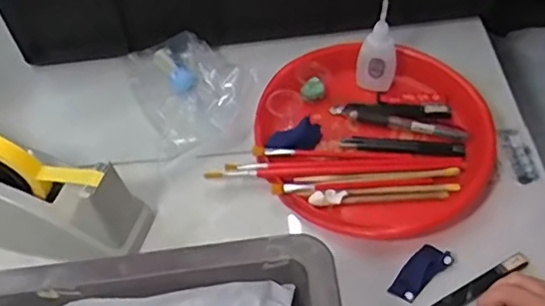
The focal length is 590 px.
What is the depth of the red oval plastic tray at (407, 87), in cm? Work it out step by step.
Edge pixels: (255, 140), (498, 140)
Physical size ~ 26.3 cm
Size in pixels = 498 - 255 = 243 px
Depth = focal length * physical size / size in pixels = 590 * 26.3 / 243 = 63.9 cm
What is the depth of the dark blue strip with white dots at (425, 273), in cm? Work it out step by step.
Edge pixels: (398, 297), (447, 251)
Physical size ~ 6.4 cm
Size in pixels = sqrt((447 - 398)**2 + (297 - 251)**2) = 67 px
Depth = focal length * physical size / size in pixels = 590 * 6.4 / 67 = 56.4 cm
